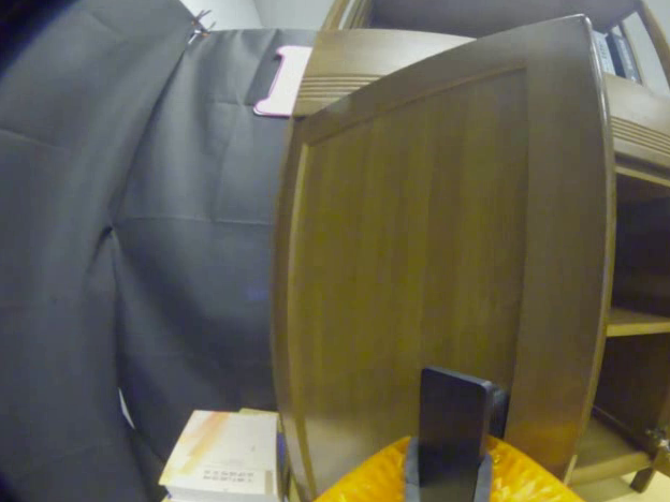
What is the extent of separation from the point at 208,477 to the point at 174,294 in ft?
1.966

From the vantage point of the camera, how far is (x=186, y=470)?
0.384m

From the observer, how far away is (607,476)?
293mm

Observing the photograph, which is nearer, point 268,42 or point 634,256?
point 634,256

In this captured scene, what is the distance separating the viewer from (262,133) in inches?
37.97

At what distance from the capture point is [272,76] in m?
0.999

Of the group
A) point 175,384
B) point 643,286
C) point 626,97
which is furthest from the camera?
point 175,384

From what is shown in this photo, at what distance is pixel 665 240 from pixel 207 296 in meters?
1.048

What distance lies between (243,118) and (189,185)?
273 millimetres

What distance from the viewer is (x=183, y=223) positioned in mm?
901

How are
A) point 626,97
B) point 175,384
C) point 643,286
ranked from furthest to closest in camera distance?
point 175,384
point 643,286
point 626,97

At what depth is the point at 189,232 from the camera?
90.2 cm

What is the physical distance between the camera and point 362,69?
0.343m

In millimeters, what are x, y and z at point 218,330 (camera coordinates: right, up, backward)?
(-333, -233, -890)

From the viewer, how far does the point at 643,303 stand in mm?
418

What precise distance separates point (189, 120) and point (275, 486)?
3.458ft

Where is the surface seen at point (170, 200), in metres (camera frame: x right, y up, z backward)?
(-0.483, 0.169, -0.898)

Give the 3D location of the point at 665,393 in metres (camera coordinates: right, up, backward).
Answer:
(0.524, -0.267, -0.318)

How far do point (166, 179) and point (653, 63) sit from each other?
4.195 feet

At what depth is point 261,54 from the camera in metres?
1.005

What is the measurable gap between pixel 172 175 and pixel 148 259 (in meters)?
0.267

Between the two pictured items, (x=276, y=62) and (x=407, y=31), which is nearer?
(x=407, y=31)

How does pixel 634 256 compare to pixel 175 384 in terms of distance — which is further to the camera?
pixel 175 384
